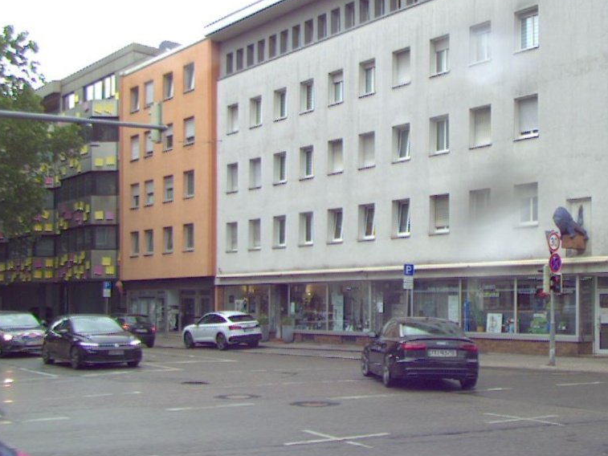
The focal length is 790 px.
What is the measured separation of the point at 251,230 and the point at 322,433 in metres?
31.3

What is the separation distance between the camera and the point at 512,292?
91.1 feet

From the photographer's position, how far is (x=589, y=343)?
26308 mm

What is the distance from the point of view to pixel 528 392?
13.2 meters

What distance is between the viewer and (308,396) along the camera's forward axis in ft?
41.4

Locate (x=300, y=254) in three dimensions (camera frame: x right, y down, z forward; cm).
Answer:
(-14, 121, 3656)

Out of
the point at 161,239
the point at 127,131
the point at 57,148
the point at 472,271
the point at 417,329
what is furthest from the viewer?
the point at 57,148

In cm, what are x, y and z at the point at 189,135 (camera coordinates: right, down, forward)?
(-620, -478, 4405)

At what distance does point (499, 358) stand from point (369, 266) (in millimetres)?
10207

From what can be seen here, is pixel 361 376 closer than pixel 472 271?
Yes

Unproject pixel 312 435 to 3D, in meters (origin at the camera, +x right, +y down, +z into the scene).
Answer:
(0.10, 2.32, 9.05)

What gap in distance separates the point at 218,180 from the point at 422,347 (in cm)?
2829

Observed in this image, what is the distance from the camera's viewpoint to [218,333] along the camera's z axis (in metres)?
35.3

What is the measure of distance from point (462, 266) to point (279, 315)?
11.0 m

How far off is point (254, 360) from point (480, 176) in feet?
40.6

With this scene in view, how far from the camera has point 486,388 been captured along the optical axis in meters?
14.1

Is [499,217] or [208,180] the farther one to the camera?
[208,180]

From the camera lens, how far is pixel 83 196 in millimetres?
52013

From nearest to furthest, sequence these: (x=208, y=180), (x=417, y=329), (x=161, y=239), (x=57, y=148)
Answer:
(x=417, y=329)
(x=208, y=180)
(x=161, y=239)
(x=57, y=148)

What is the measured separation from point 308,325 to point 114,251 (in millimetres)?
19438

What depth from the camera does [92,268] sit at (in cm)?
5133

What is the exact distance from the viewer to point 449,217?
29.8 m
